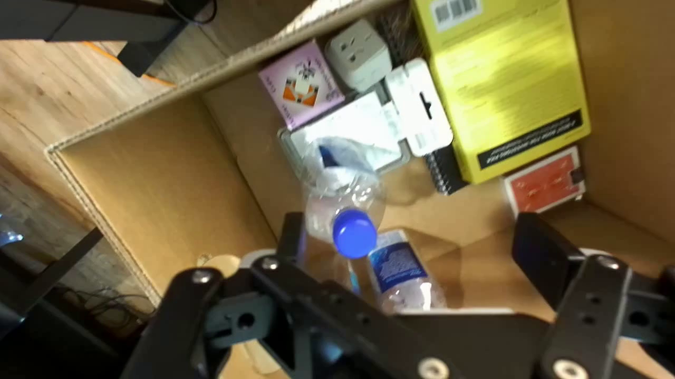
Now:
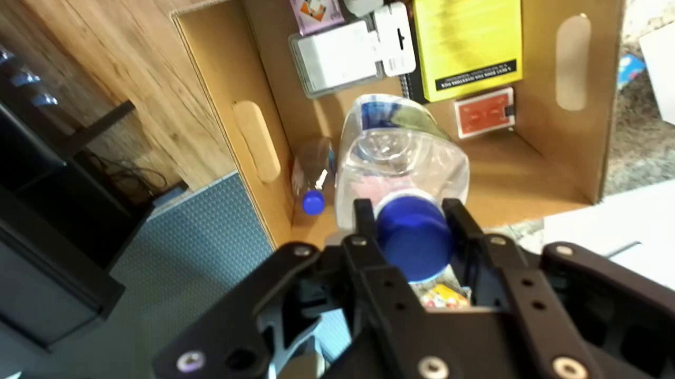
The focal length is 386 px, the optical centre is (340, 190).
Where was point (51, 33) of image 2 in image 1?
[12, 166]
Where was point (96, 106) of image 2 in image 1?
[68, 233]
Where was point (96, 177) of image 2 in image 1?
[73, 315]
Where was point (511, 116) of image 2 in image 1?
[581, 181]
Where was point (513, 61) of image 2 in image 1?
[577, 112]
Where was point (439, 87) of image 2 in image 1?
[483, 163]
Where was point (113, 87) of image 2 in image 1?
[84, 212]
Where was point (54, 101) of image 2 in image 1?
[18, 237]
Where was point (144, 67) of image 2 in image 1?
hidden
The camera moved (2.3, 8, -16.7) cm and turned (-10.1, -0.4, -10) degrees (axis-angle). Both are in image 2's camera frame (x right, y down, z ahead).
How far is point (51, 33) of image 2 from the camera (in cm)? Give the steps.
In image 1: (12, 166)
Lens distortion: small
With the camera's turn undone = (12, 166) rotated by (10.1, 0.4, 10) degrees = (19, 38)
Disparity in x = 19 - 51 = -32 px
Pixels from centre = 19 - 340 = -321 px
Depth = (focal length * move right - pixels from centre * move ahead) / disparity = (386 * 2.3 - (-321) * (-16.7)) / (-32) = (887.8 - 5360.7) / (-32) = -4472.9 / (-32) = 139.8 cm
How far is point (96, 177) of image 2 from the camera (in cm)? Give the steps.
In image 1: (73, 315)
Lens distortion: small
With the camera's turn undone = (73, 315) rotated by (10.1, 0.4, 10) degrees = (74, 198)
Disparity in x = 74 - 96 = -22 px
Pixels from centre = 74 - 340 = -266 px
Depth = (focal length * move right - pixels from centre * move ahead) / disparity = (386 * 2.3 - (-266) * (-16.7)) / (-22) = (887.8 - 4442.2) / (-22) = -3554.4 / (-22) = 161.6 cm
